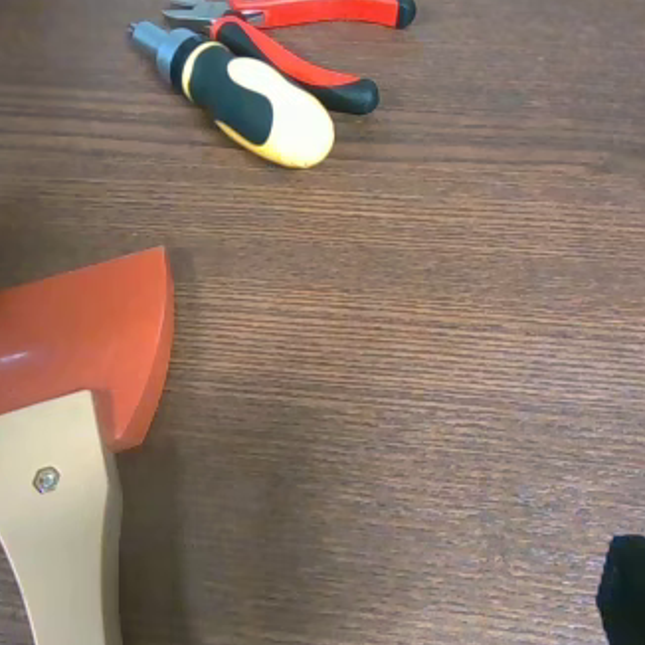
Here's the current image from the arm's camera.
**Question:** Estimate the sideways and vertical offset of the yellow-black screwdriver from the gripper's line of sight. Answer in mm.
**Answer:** Correction is 11 mm left and 48 mm up.

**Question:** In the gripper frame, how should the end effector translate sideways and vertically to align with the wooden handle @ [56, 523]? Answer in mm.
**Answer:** It's 64 mm left and 48 mm down.

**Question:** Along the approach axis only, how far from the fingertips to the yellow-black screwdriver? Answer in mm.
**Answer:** 169 mm.

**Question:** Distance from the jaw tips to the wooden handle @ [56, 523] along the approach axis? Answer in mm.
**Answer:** About 64 mm.

